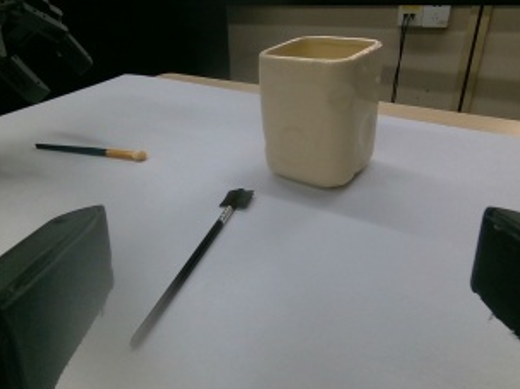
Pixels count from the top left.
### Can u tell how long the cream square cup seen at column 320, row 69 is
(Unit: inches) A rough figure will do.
Around 5 inches.

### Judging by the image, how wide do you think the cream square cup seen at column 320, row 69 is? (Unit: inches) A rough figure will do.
Around 4 inches.

